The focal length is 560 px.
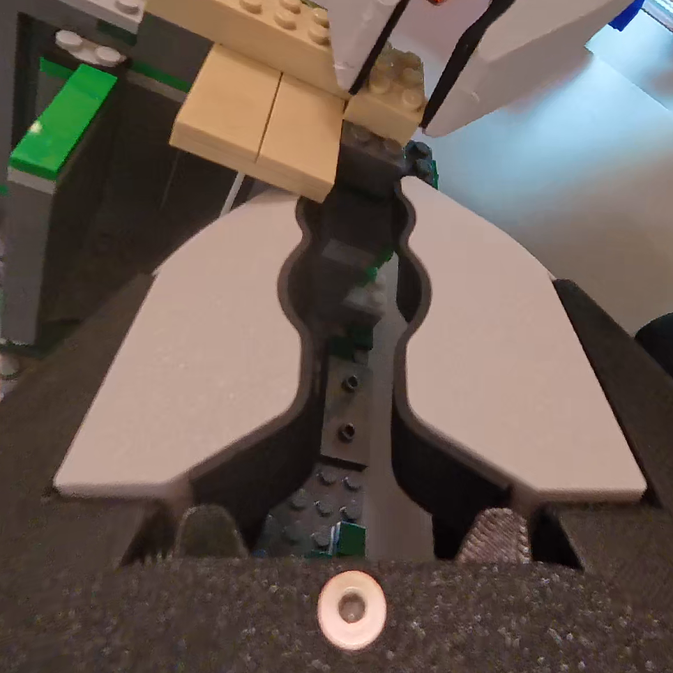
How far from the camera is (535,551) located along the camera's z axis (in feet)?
0.226

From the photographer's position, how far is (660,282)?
0.318 m

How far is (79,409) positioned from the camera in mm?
75

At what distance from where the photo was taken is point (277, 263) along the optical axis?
0.096 meters

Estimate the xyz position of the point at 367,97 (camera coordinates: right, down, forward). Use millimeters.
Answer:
(7, -53, 114)

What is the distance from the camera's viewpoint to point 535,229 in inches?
11.50

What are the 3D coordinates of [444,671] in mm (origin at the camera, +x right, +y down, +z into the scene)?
(9, 26, 52)

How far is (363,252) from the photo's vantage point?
14.5cm

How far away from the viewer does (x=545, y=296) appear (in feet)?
0.295

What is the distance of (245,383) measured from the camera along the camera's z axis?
78mm

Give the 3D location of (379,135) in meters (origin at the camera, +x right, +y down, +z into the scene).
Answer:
(0.010, -0.047, 0.122)

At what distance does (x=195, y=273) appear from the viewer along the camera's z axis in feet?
0.311
